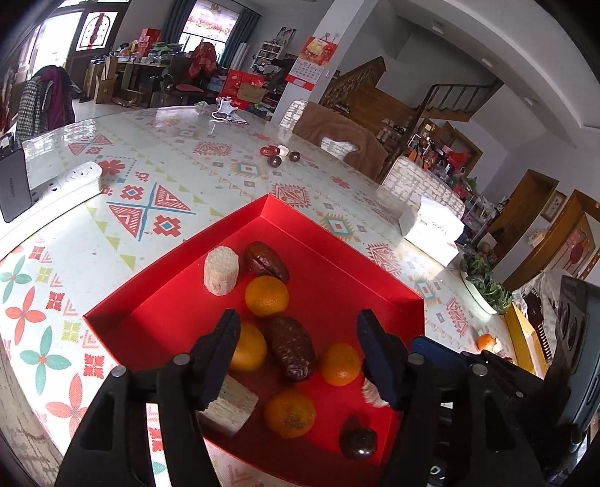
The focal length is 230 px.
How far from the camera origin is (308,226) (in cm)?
26.8

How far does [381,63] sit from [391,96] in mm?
769

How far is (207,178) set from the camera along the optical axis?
308 millimetres

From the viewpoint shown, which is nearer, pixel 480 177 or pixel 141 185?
pixel 141 185

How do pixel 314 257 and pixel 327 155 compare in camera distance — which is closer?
pixel 314 257

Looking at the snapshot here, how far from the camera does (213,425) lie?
0.308 feet

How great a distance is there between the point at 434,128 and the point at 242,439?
10.882 feet

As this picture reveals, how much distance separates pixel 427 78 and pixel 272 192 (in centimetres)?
537.6

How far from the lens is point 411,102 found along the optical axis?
3638 mm

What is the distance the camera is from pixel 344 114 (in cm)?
326.0

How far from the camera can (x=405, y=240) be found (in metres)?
0.460

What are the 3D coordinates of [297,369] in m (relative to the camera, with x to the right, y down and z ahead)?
(-0.001, 0.080, 0.144)

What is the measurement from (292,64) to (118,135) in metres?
2.705

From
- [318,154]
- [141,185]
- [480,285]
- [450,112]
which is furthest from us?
[450,112]

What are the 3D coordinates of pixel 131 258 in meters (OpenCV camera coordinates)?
(-0.150, 0.006, 0.167)

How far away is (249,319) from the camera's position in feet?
0.589

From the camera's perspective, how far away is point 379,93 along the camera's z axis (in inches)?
135.95

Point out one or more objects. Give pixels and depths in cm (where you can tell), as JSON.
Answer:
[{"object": "power strip", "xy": [64, 184]}, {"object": "red tray", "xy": [180, 300], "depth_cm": 16.2}, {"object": "orange", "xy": [340, 364], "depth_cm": 15.3}]
